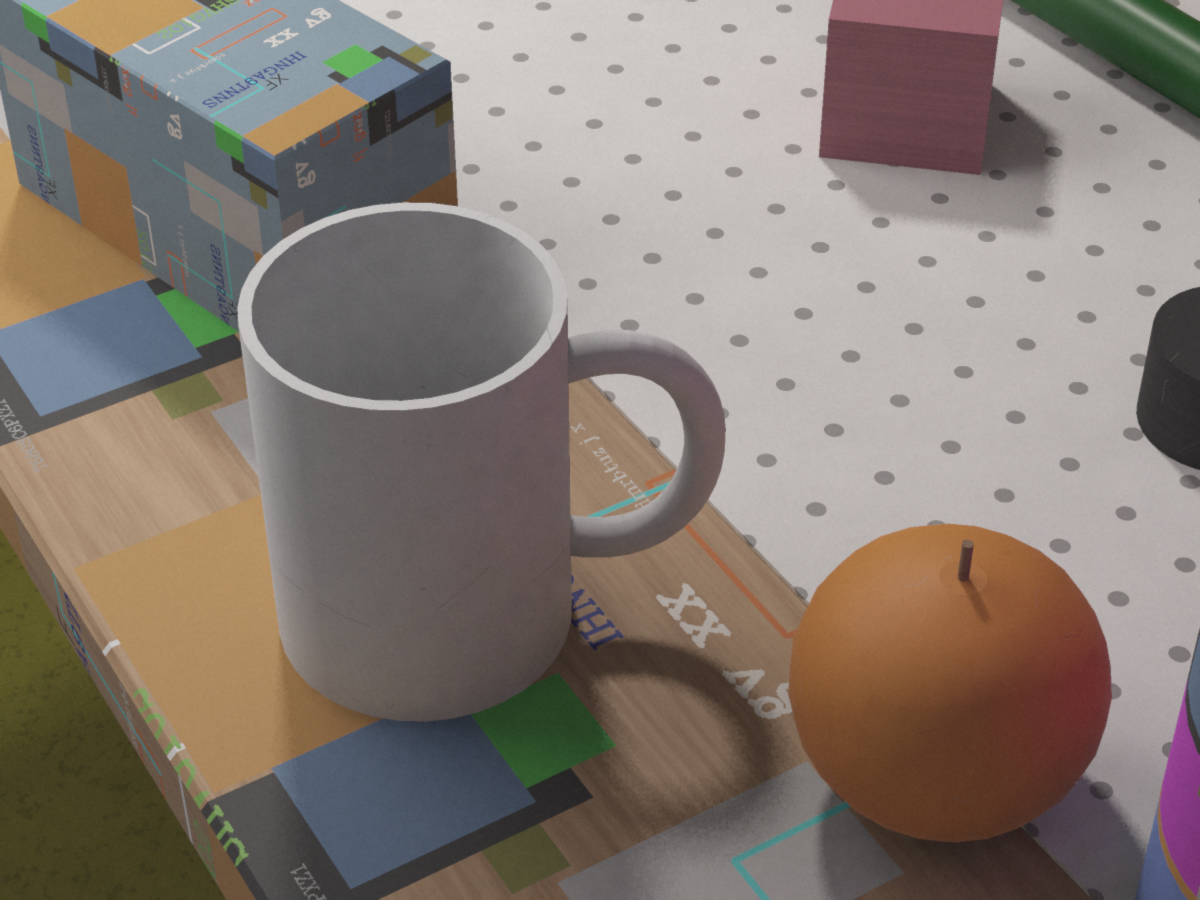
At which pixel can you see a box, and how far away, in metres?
(219,125), 0.630 metres

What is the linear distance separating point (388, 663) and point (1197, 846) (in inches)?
7.46

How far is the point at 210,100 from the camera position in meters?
0.638

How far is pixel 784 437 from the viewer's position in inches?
25.43

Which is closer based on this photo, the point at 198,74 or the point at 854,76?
the point at 198,74

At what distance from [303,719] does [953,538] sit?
0.161m

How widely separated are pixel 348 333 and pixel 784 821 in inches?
6.07

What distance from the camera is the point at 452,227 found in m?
0.561

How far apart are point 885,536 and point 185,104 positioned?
22.7cm

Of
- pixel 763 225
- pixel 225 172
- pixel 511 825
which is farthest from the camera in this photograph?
pixel 763 225

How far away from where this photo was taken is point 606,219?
0.717m

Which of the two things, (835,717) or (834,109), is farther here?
(834,109)

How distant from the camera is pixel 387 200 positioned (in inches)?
26.01

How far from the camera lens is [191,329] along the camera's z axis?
0.682 m

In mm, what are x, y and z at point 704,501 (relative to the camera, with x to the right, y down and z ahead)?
(25, 12, 575)

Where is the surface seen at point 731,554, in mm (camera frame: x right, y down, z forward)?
(33, 27, 615)

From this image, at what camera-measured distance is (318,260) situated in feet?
1.833

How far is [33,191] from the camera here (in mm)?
727
